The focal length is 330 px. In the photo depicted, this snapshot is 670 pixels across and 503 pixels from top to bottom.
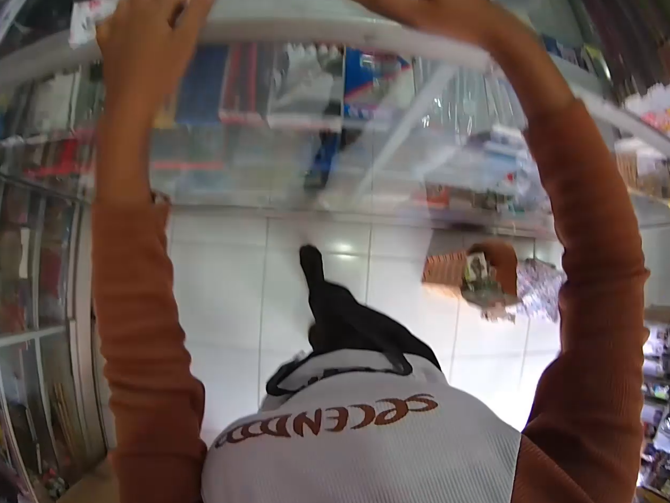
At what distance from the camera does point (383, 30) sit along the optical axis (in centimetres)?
20.3

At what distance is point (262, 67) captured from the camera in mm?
384

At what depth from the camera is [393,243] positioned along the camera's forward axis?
1372 mm

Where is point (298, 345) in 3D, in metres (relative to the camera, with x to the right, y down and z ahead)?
(-0.141, 0.362, 1.228)

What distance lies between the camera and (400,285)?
128.4cm

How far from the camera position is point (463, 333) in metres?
1.291

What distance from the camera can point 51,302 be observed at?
0.920 m

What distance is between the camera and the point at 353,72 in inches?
15.52

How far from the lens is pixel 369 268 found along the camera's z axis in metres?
1.324

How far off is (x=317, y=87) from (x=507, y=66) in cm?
25.8

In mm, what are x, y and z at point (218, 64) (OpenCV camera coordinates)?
(-156, -251, 368)

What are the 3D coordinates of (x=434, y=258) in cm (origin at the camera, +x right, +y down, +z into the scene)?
(39.4, 2.6, 125.5)

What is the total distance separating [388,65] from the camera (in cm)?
40.0

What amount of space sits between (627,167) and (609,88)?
1.366 ft
